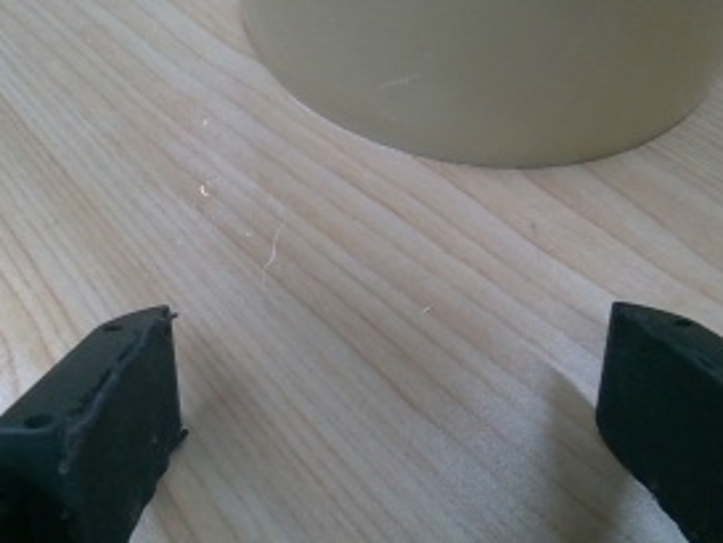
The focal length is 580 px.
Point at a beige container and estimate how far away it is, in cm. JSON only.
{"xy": [504, 72], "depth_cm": 11.1}
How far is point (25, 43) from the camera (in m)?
0.15
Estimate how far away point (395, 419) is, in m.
0.10
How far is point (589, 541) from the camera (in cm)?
9.4
